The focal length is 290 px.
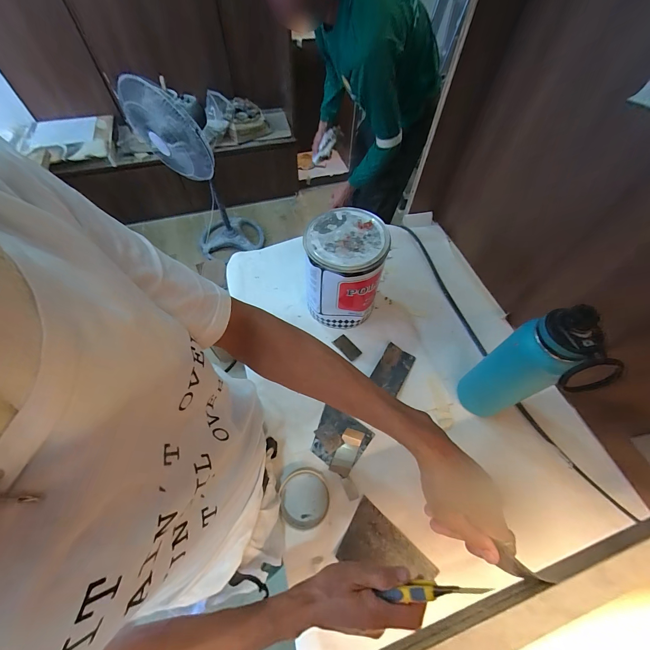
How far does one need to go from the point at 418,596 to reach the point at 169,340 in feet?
1.22

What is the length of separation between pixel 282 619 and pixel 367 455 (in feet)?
0.87

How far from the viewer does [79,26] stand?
1543mm

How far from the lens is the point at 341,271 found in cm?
52.1

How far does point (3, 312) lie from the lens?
124mm

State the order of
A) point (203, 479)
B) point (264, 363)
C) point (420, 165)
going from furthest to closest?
point (420, 165)
point (264, 363)
point (203, 479)

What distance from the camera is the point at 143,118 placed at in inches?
47.43

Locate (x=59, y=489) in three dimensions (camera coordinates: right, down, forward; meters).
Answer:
(-0.133, 0.082, 0.148)

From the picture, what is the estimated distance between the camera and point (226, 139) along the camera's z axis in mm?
1805

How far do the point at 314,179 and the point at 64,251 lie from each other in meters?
2.42

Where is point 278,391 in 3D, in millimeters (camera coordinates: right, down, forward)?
(-96, 137, 606)

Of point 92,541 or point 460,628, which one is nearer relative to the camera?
point 92,541

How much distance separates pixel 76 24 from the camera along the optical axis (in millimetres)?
1537

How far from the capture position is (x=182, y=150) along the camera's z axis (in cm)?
126.7

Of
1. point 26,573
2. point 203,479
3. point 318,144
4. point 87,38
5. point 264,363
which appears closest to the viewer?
point 26,573

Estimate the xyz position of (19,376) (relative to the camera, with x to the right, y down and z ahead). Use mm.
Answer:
(-137, 23, 132)

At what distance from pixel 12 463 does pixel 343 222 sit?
1.764 feet

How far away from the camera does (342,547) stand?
0.48 m

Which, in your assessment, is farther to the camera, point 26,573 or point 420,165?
point 420,165

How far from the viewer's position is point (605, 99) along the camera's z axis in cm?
48.9

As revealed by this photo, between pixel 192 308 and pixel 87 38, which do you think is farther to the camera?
pixel 87 38

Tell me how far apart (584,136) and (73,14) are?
2365mm

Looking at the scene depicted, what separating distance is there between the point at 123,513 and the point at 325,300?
0.48 m
